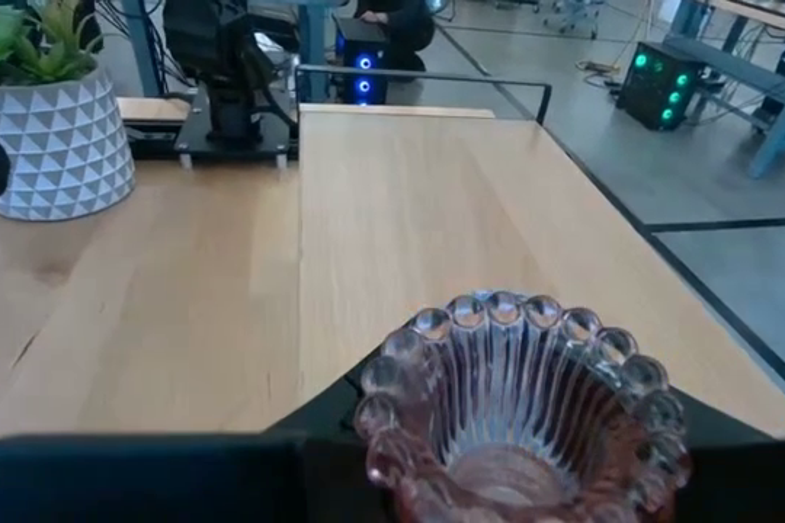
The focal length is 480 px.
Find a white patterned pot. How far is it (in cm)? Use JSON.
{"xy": [54, 122], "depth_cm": 39.5}
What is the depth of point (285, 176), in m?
0.556
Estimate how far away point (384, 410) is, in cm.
6.5
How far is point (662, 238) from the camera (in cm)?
229.2
